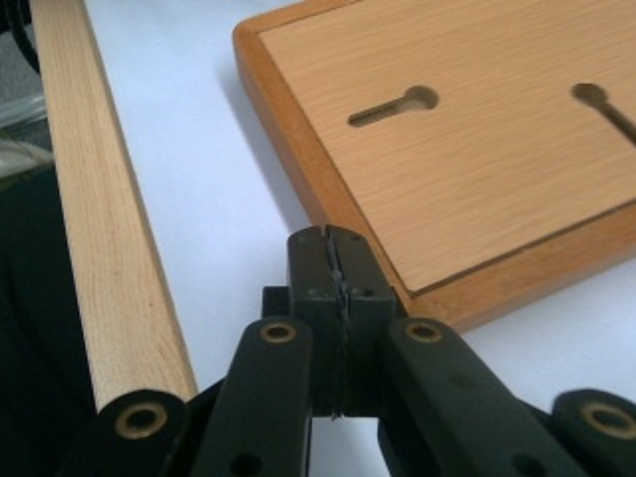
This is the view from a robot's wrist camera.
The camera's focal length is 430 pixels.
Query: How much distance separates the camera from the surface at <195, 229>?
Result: Close to 0.132m.
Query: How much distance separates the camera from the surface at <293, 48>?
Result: Close to 0.139m.
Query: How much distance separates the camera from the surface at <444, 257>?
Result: Close to 0.104m.
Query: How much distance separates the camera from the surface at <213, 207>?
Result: Close to 0.136m.
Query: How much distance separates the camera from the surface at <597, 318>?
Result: Close to 0.121m.
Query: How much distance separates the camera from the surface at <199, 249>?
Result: Close to 0.129m.
